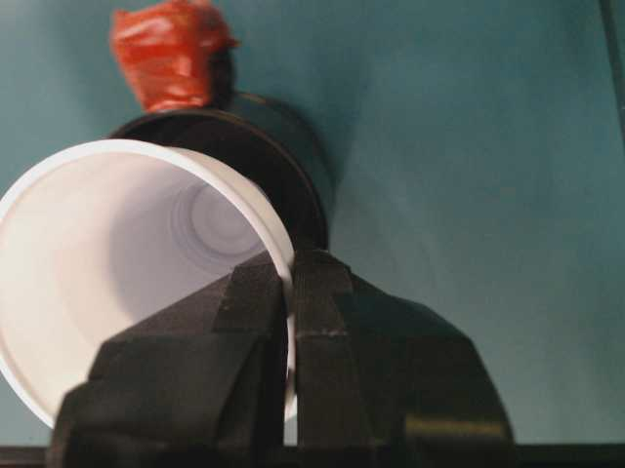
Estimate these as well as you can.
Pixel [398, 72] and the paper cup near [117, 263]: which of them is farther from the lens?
Pixel [398, 72]
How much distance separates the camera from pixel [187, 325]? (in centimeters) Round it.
~8 centimeters
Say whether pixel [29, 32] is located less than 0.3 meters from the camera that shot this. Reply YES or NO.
YES
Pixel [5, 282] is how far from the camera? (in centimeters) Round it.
~13 centimeters
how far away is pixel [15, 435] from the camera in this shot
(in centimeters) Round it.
~28 centimeters
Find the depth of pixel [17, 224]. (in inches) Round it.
~5 inches
